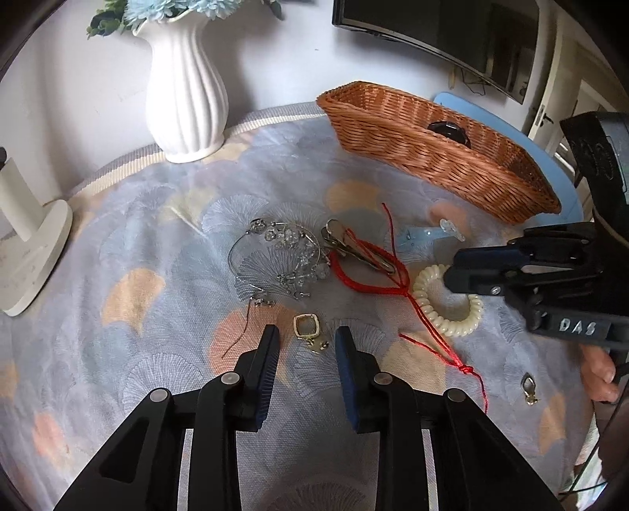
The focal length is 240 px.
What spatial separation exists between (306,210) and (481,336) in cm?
16.1

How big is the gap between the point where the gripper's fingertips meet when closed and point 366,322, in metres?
0.034

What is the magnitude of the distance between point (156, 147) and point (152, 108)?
88mm

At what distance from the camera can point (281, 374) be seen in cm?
11.7

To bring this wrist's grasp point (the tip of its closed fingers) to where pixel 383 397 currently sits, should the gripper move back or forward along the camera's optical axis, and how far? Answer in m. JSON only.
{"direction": "back", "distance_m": 0.061}

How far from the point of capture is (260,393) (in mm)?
72

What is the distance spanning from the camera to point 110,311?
12.6 centimetres

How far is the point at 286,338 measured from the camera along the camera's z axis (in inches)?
5.08

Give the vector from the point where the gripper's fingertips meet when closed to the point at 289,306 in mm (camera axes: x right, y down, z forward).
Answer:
(-11, -13, 10)

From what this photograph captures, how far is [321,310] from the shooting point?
140mm

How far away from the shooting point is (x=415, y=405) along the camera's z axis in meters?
0.061

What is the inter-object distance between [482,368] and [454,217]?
0.466 feet

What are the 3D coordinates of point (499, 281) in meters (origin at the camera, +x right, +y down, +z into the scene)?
(0.109, 0.008, 0.108)

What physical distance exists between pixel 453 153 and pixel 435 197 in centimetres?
5.4

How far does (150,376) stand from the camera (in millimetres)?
107

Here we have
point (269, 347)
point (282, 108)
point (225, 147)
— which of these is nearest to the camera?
point (269, 347)

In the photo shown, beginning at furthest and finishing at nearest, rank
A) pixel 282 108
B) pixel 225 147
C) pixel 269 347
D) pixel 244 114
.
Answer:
1. pixel 282 108
2. pixel 244 114
3. pixel 225 147
4. pixel 269 347

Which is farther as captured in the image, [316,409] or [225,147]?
[225,147]

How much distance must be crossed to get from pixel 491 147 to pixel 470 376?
34.2 centimetres

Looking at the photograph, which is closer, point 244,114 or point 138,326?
point 138,326

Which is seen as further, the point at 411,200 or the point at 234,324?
the point at 411,200

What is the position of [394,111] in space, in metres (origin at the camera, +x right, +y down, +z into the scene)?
(0.132, -0.241, 0.299)

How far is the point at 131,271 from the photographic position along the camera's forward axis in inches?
5.74

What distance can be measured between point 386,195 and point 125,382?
0.814 ft

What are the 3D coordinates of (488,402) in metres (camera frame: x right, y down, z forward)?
(0.113, 0.085, 0.104)

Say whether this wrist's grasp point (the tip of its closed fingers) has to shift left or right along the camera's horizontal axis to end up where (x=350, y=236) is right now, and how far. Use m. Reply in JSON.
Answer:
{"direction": "right", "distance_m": 0.027}

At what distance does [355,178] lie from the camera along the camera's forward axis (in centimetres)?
22.0
